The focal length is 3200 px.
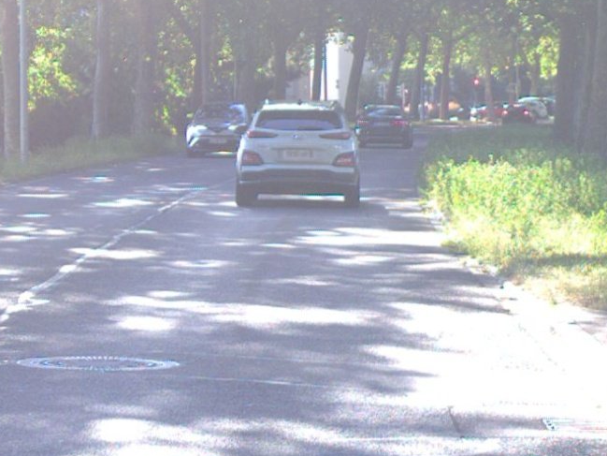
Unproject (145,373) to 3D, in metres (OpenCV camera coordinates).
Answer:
(-0.90, 0.83, 18.36)

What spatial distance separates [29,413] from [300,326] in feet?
20.2

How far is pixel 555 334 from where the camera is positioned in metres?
21.1

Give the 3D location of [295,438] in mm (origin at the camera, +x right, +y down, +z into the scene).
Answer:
(-39, 969, 14867)

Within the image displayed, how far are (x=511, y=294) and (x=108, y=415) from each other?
32.5 ft

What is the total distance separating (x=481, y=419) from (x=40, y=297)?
9.35 meters

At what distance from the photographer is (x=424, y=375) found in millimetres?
18121

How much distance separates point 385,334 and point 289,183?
25.0 metres

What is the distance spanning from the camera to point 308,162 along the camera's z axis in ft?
150

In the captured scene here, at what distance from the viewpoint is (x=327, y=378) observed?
706 inches

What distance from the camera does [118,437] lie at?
48.5 feet

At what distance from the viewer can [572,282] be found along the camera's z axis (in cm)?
2508

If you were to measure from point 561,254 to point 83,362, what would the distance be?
10587 millimetres

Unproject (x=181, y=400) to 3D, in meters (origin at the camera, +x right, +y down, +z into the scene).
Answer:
(-0.63, 0.88, 16.58)

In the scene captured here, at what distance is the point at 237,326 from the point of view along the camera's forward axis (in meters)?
21.8

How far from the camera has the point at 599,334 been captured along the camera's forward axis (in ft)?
67.8

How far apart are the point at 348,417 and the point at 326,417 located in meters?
0.11

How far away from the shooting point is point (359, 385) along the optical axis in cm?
1768
